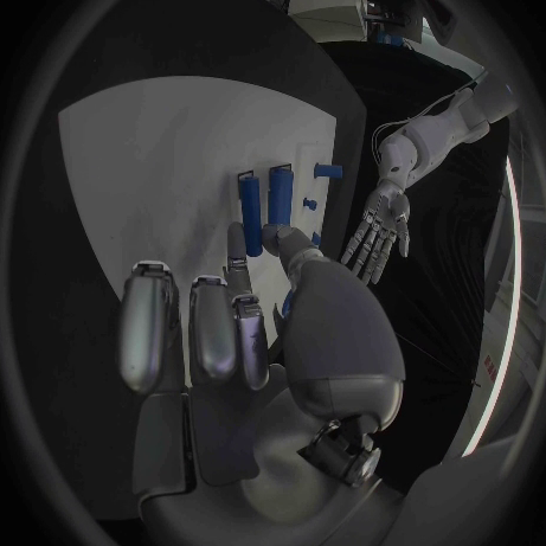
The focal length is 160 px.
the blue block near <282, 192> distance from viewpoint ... 153 millimetres.
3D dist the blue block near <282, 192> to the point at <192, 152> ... 90 millimetres.
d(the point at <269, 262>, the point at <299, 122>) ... 163 millimetres.
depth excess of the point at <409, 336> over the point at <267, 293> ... 428 millimetres.
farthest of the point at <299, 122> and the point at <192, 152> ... The point at <299, 122>.
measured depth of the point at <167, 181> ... 88 millimetres.
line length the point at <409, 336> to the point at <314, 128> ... 967 millimetres.
